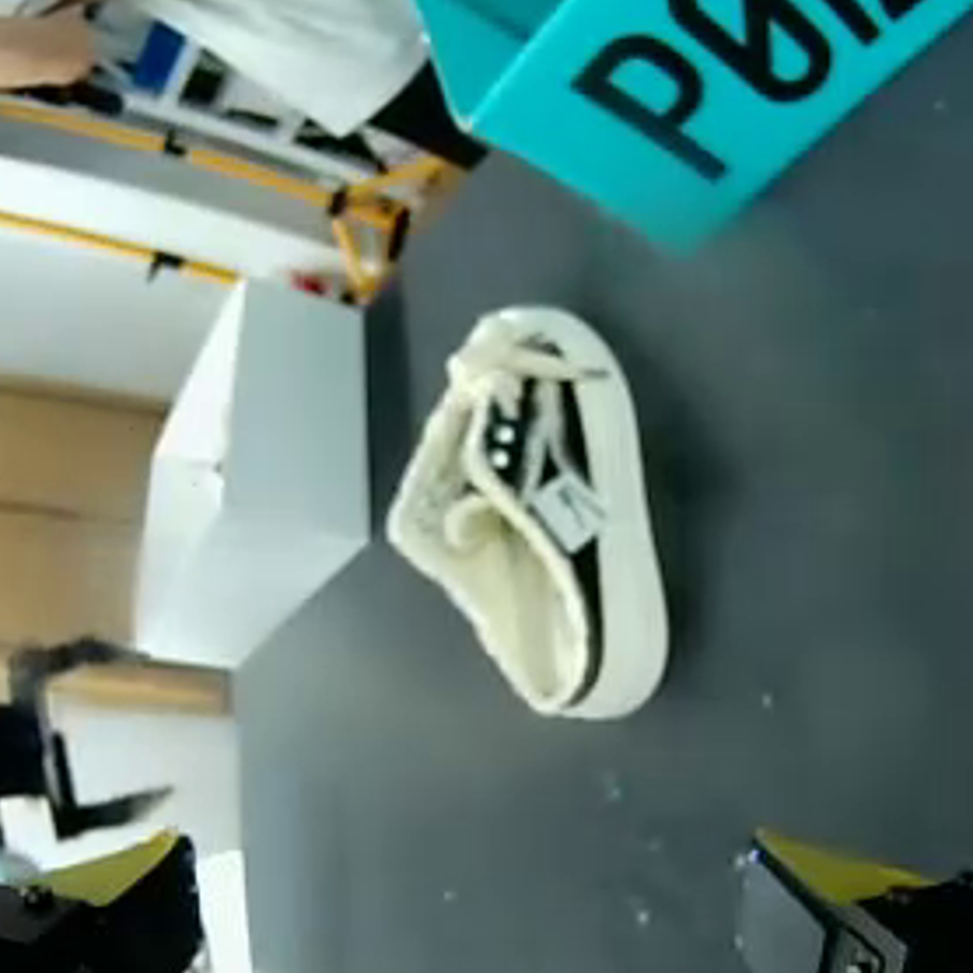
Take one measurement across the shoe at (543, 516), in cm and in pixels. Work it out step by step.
Actual size ≈ 13.4 cm
Endpoints: (394, 540), (643, 500)
Size in pixels = √((643 - 394)² + (540 - 500)²) = 252 px
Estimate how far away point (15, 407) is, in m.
1.565
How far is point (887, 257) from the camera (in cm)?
27.4
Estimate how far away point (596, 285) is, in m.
0.448
